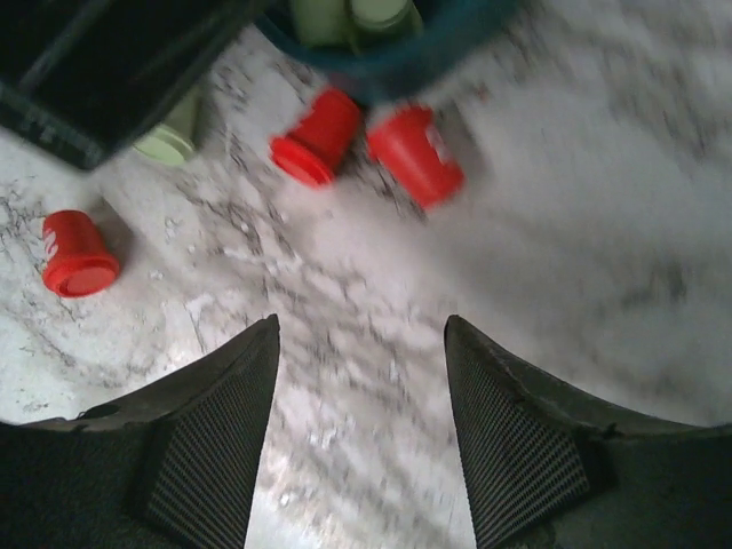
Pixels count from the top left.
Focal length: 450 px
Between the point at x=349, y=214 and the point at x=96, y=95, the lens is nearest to the point at x=96, y=95.
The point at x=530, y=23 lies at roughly 21.9 cm from the camera.
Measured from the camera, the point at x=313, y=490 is 23.0 cm away.
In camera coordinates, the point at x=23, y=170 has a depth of 28.1 cm.
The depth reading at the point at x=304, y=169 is 20.8 cm.
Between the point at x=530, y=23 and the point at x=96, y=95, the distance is 20.5 cm.
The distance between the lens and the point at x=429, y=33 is 16.2 cm.
